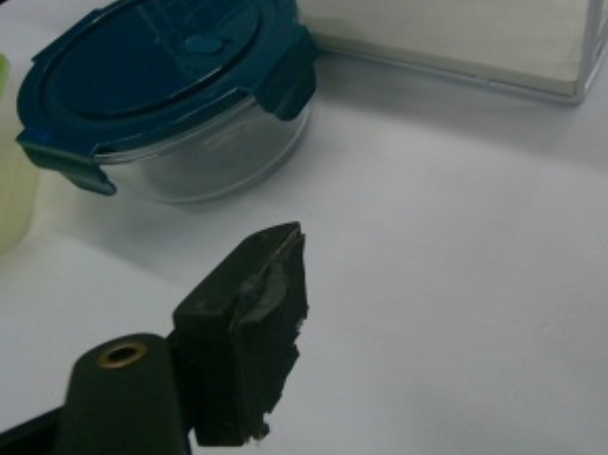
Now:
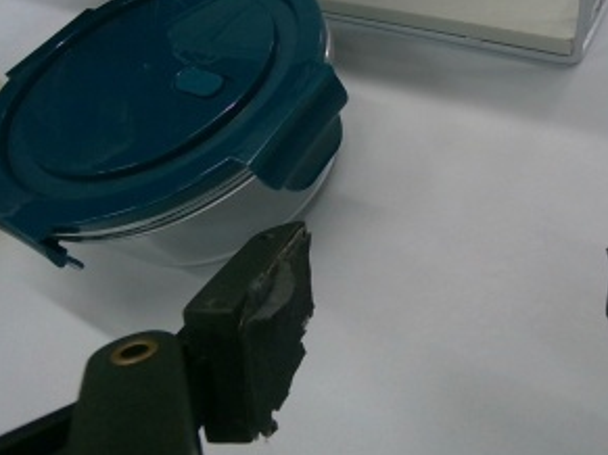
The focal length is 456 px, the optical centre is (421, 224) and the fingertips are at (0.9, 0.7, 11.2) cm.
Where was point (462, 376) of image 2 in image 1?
[462, 384]
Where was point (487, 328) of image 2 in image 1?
[488, 338]
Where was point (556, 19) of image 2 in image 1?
[560, 63]
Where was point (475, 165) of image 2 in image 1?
[476, 193]
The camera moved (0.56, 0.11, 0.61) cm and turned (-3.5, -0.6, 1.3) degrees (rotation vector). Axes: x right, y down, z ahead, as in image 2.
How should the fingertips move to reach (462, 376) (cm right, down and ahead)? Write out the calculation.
In image 1: (462, 384)
Lens distortion: too large to triangulate
Estimated depth ~ 16.9 cm
Right of the camera = (x - centre x) * depth / focal length = (462 - 421) * 16.9 / 456 = 1.5 cm
Down from the camera = (y - centre y) * depth / focal length = (376 - 224) * 16.9 / 456 = 5.6 cm
From the fingertips = (right, down, depth) - fingertips = (1.5, 5.6, 16.9) - (0.9, 0.7, 11.2) = (0.6, 4.9, 5.7) cm
Would the fingertips close on that exact spot? no
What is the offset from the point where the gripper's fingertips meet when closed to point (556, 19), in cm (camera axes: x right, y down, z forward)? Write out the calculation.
In image 1: (560, 63)
Lens distortion: small
With the camera's turn undone = (560, 63) rotated by (3.5, 0.6, -1.3) degrees = (565, 27)
Shift in x = 565 - 556 = 9 px, too small to triangulate
Estimated depth ~ 23.9 cm
Right of the camera ~ 7.2 cm
Down from the camera ~ -10.9 cm
From the fingertips = (right, down, depth) - fingertips = (7.2, -10.9, 23.9) - (0.9, 0.7, 11.2) = (6.3, -11.6, 12.7) cm
Would the fingertips close on that exact spot? no
